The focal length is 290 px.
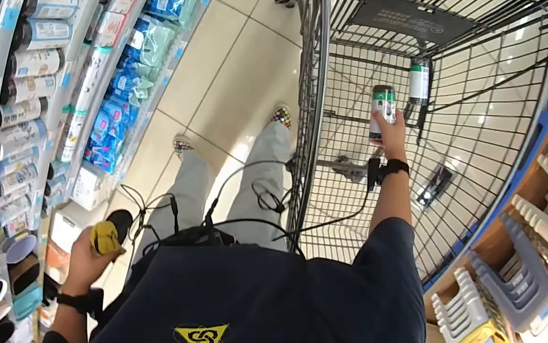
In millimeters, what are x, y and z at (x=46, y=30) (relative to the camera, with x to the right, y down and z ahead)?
(-514, -315, 437)

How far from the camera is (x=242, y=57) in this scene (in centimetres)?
113.7

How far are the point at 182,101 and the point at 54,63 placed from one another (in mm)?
802

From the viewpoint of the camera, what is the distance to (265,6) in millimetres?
1043

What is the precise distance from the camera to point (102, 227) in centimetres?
45.3

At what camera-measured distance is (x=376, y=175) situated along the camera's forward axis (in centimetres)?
62.7

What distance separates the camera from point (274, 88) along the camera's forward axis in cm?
117.6

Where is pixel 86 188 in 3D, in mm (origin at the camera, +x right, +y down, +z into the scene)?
(-844, 107, 1102)

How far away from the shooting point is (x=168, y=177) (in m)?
1.36

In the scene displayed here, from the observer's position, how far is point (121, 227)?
1.890 feet

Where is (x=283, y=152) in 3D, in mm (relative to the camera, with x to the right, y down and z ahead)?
(40, -82, 1250)

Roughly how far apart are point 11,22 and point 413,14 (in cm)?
80.1

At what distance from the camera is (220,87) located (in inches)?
47.69

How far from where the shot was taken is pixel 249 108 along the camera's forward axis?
119.7 cm
